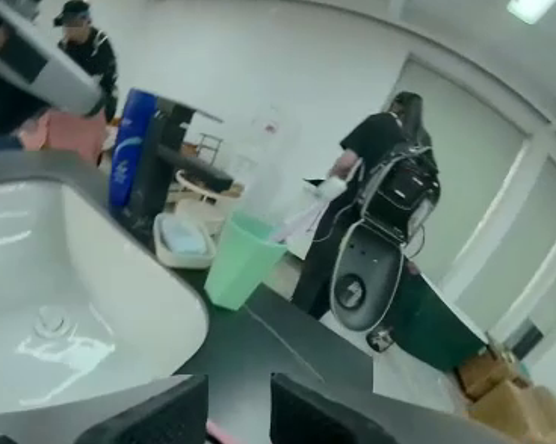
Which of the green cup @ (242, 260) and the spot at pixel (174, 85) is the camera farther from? The spot at pixel (174, 85) sits farther back.
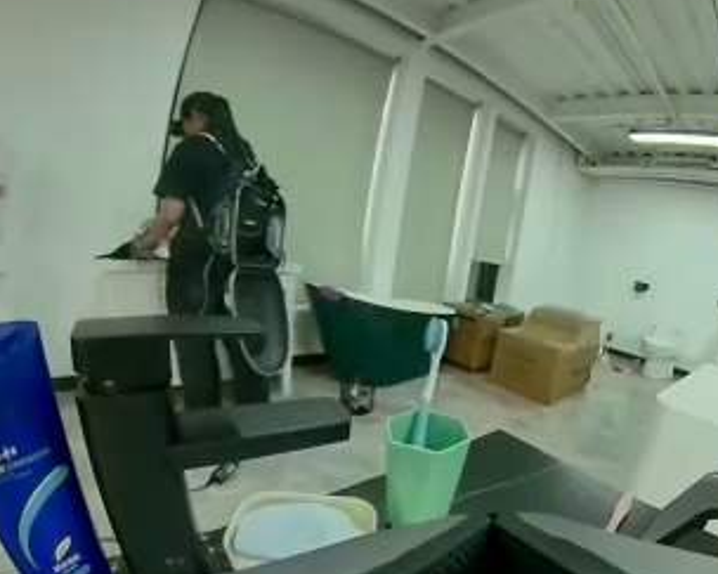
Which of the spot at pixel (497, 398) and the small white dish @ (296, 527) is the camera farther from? The spot at pixel (497, 398) sits farther back.
